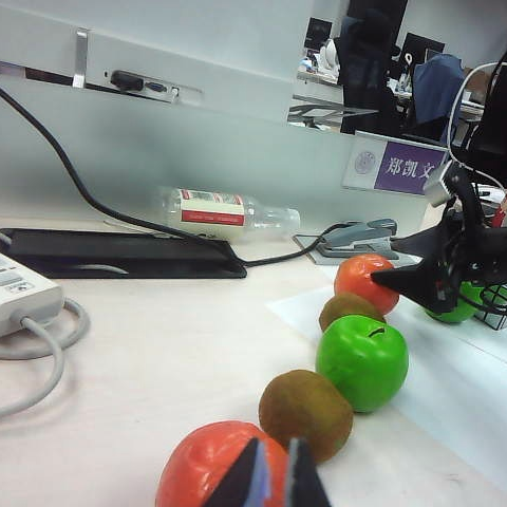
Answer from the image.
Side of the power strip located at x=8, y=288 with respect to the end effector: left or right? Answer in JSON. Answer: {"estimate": "left"}
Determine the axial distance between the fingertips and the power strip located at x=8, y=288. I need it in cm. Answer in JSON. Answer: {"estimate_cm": 25.6}
